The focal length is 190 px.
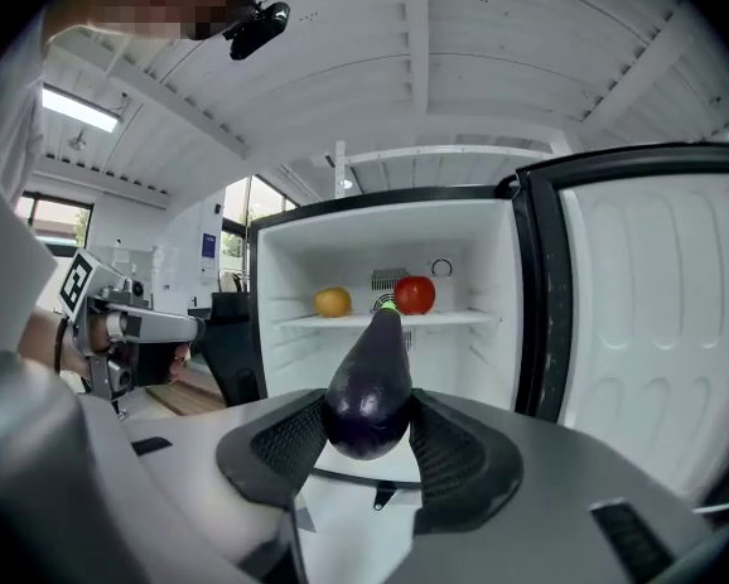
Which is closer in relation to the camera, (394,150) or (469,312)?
(469,312)

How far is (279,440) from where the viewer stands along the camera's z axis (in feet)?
0.201

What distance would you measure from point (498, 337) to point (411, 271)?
238 millimetres

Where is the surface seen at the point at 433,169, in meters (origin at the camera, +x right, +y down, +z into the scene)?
(0.408, -0.736, 0.992)

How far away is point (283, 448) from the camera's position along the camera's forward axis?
0.204 feet

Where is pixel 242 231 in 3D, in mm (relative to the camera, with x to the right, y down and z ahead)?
(-2976, -1484, 4113)

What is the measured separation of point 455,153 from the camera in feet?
2.669

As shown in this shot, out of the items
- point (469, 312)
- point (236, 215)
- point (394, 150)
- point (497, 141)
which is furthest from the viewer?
point (236, 215)

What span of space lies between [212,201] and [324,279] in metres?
4.393

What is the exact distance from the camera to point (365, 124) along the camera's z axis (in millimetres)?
1479

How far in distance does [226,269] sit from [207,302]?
0.942m

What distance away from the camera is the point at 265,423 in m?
0.060

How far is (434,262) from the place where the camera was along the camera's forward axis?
0.416 m

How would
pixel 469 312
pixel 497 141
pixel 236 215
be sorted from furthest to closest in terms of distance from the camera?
1. pixel 236 215
2. pixel 497 141
3. pixel 469 312

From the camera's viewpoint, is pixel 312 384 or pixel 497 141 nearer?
pixel 312 384

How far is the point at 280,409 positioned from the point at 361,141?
2.091 meters

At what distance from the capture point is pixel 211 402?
4.776 ft

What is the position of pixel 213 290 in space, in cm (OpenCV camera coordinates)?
(-294.7, -3.2, 318.1)

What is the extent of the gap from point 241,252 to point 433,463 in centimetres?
517.8

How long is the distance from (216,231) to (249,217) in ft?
4.143

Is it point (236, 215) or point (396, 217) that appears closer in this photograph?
point (396, 217)

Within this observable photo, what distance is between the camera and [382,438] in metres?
0.080

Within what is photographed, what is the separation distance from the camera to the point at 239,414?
0.207 feet
